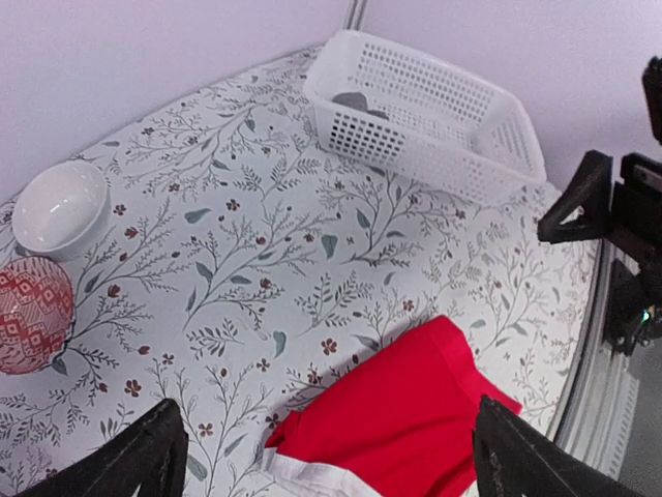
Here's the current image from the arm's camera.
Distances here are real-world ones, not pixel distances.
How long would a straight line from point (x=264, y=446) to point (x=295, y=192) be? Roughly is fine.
Around 30 cm

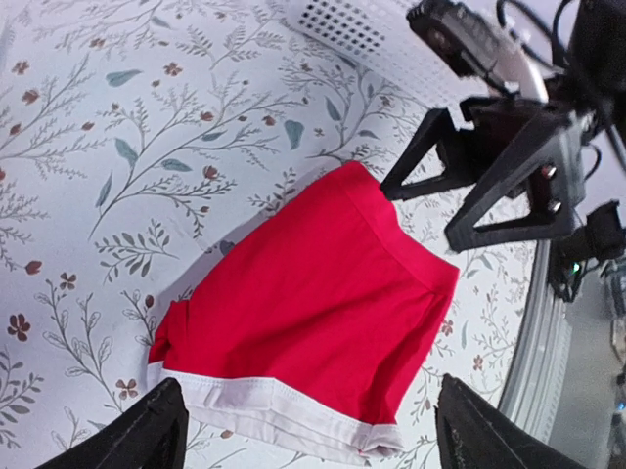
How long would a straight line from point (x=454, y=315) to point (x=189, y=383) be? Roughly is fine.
Around 25 cm

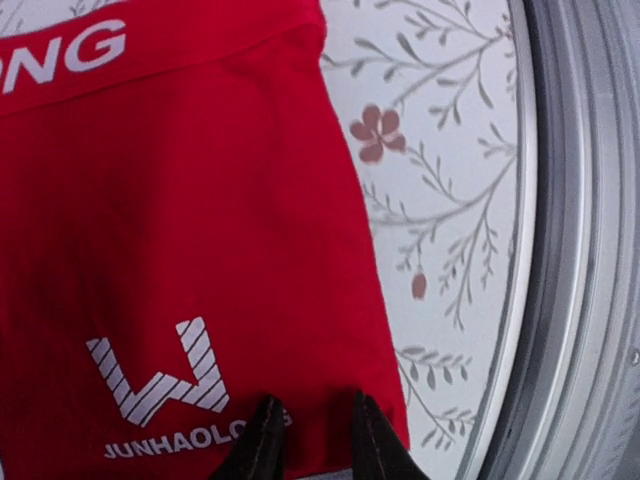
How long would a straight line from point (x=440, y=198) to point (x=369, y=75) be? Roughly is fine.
Around 5 cm

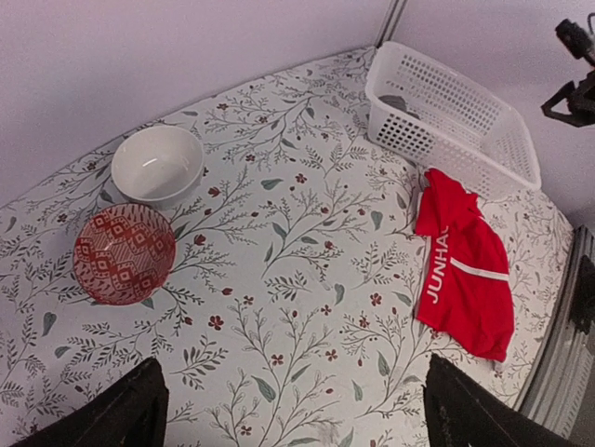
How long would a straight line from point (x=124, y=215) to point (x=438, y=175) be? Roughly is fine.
Around 44 cm

